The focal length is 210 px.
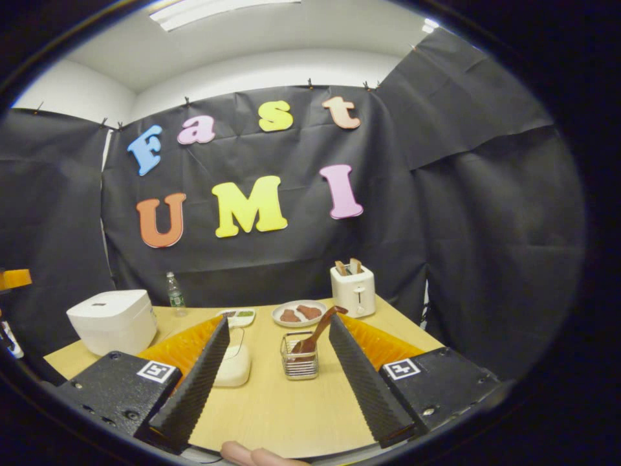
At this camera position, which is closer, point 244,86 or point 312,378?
point 312,378

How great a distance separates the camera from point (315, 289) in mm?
986

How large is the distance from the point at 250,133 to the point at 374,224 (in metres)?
0.858

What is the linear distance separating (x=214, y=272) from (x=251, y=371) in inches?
26.52

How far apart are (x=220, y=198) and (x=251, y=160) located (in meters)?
0.276

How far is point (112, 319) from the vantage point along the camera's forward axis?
0.927 feet

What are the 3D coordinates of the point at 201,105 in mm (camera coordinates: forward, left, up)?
(947, 642, 935)

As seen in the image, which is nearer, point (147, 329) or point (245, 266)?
point (147, 329)

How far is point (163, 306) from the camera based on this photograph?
2.834 feet

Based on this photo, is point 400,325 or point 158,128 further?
point 158,128

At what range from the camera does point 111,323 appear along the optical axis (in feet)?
0.911

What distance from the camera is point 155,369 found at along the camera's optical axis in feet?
0.165

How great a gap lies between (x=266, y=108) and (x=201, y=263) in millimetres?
1059

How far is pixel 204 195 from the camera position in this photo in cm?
95.0

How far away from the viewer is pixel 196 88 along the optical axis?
101.5cm

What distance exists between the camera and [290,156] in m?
1.003

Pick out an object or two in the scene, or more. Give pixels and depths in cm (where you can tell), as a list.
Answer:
- white container (235, 362): 34.5 cm
- wooden spoon (325, 321): 36.9 cm
- wooden tabletop (275, 415)
- clear plastic bottle (176, 293)
- wire chopstick holder (300, 359)
- small divided dish (238, 316): 71.6 cm

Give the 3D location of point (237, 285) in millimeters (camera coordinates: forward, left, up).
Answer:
(950, 353, -294)
